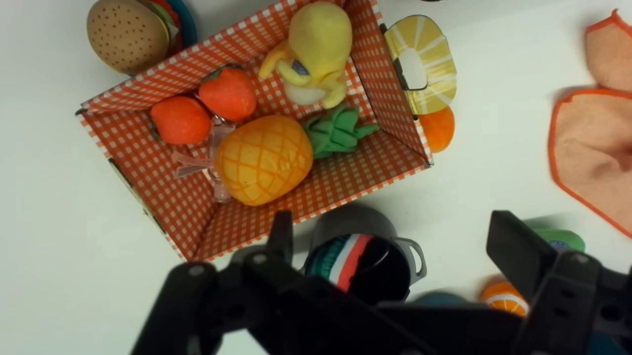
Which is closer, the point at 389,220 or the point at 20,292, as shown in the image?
the point at 389,220

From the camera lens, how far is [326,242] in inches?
14.73

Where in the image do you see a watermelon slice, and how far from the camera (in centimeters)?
[340, 258], 36.8 centimeters

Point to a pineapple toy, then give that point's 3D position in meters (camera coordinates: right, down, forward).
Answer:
[266,159], at (-0.046, -0.018, 0.328)

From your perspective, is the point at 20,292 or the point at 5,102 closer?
the point at 5,102

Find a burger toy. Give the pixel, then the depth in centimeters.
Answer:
[127,35], 31.0 centimeters

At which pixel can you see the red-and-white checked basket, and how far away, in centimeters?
(375, 164), 35.1 centimeters

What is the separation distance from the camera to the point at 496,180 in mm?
441

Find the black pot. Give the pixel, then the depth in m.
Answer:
(352, 220), 0.395 m

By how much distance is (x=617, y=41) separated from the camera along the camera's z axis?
35.9 cm

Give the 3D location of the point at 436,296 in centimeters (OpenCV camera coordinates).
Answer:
(16.3, 16.2, 49.7)

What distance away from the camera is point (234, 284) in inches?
4.40

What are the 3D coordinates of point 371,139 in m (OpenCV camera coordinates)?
(0.058, -0.043, 0.398)

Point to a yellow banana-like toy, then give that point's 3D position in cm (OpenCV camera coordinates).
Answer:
[321,44], at (0.3, -10.2, 27.4)

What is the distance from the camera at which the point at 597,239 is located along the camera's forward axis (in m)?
0.474

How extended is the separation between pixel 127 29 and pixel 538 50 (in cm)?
40.5

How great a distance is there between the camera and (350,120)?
36.7 centimetres

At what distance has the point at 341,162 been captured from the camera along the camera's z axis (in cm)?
38.6

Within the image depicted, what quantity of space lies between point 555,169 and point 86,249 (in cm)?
59.1

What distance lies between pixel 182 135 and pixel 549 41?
15.49 inches

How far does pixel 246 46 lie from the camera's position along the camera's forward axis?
323 millimetres

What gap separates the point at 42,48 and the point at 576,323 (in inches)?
18.98

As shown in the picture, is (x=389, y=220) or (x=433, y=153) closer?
(x=433, y=153)
